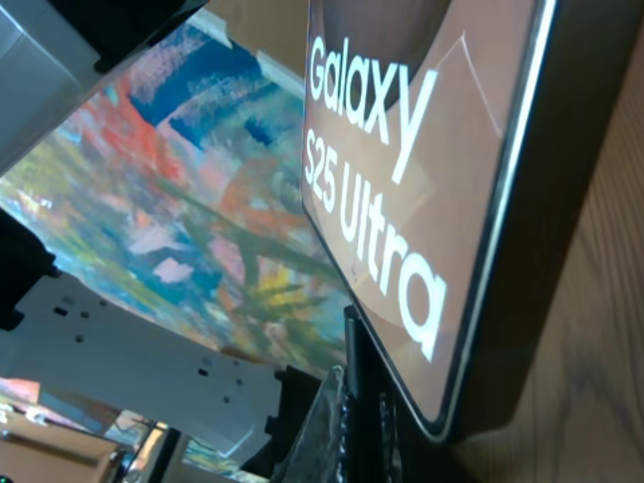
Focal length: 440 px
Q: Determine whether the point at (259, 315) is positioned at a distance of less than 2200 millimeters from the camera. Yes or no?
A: Yes.
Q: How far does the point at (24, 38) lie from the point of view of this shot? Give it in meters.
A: 0.176
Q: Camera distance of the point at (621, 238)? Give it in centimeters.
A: 32.8
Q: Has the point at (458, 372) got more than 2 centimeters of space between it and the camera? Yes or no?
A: Yes.
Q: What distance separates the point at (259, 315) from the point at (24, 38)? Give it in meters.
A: 1.306
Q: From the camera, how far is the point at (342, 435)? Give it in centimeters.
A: 6.9
